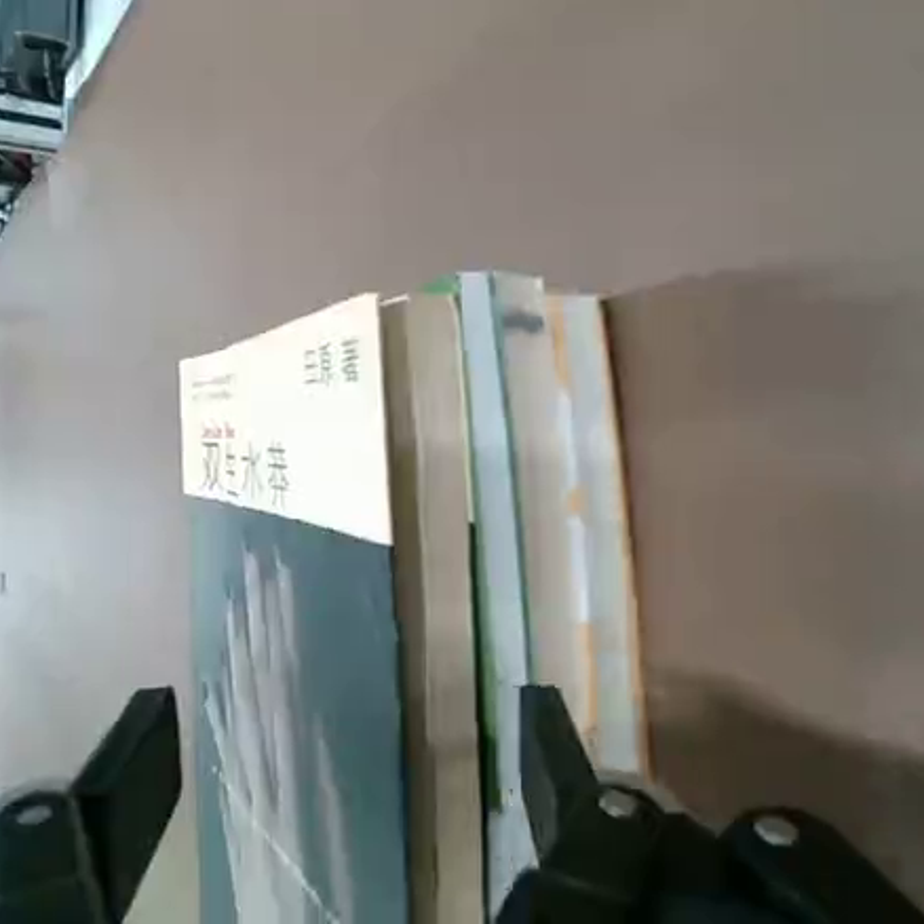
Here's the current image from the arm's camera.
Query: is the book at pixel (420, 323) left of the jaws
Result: No.
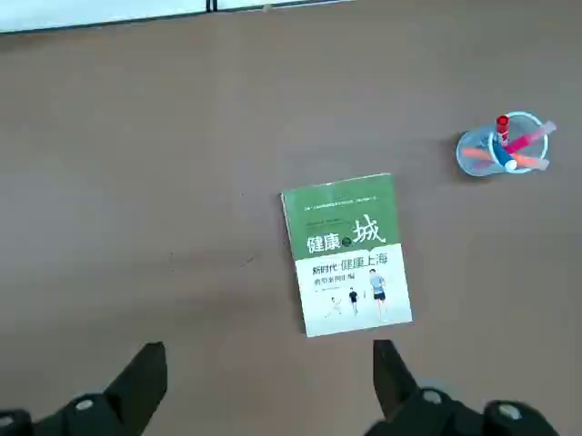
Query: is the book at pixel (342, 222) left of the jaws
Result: No.
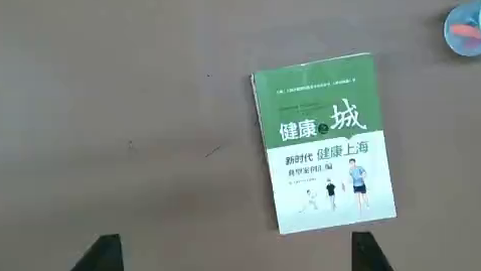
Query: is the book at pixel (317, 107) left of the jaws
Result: No.
